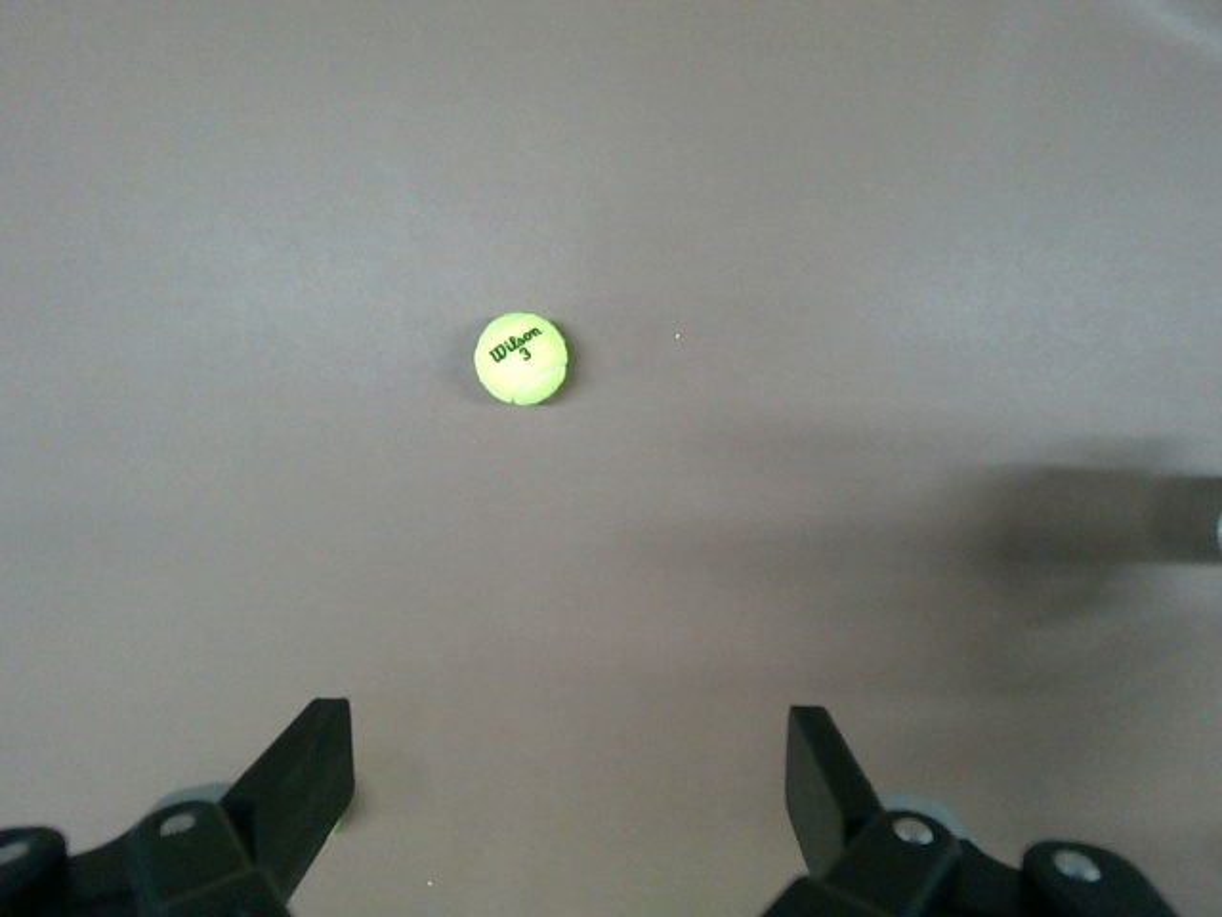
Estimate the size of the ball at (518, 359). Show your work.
True span ~ 6.7 cm
Edge pixels: (474, 359), (566, 359)
Span in the image = 566 - 474 = 92 px
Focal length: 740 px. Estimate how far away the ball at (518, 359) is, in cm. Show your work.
Distance = focal length * true span / span in the image = 740 * 6.7 / 92 = 53.9 cm
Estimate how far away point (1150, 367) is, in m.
0.599
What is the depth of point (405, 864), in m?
0.655
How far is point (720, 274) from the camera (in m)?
0.584
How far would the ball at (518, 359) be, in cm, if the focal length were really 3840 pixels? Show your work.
Distance = focal length * true span / span in the image = 3840 * 6.7 / 92 = 279.7 cm
